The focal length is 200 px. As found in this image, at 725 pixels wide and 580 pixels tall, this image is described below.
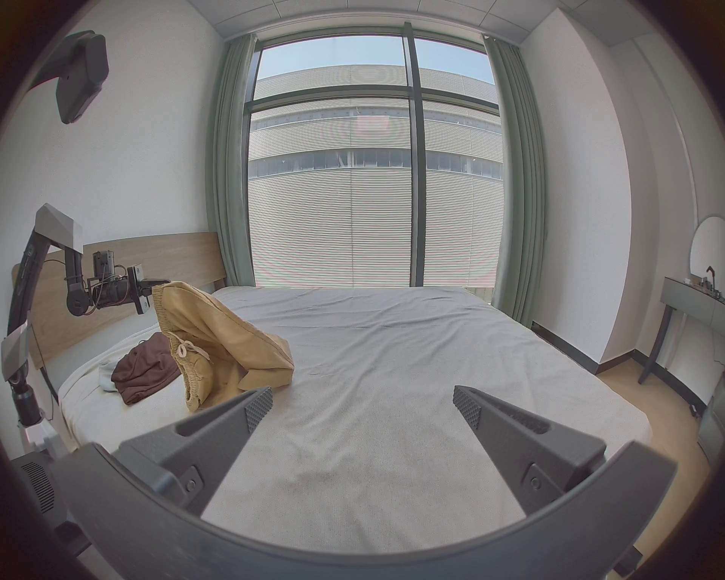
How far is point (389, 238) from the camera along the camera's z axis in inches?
61.07

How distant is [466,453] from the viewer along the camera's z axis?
0.272 meters

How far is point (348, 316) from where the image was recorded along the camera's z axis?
3.087 feet

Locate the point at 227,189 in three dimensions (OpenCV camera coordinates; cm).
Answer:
(-105.2, -79.5, 124.1)

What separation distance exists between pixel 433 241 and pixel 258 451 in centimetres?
154.6

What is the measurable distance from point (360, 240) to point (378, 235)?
154 mm

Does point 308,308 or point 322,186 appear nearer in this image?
point 308,308

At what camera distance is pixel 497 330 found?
2.448 ft

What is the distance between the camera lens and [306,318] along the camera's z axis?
92.5cm

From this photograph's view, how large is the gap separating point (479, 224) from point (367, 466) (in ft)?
5.548

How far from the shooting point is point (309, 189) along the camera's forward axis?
1.442 metres

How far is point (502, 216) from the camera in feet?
4.446

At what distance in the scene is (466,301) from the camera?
1116 millimetres

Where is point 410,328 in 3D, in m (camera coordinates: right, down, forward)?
(0.209, 0.160, 0.809)

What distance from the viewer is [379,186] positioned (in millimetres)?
1445

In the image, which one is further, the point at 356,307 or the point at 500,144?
the point at 500,144

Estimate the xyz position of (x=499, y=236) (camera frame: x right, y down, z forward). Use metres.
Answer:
(1.160, -0.452, 1.400)

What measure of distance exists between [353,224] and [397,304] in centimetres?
79.0

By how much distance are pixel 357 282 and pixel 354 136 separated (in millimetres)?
1214

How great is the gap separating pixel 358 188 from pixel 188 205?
52.50 inches
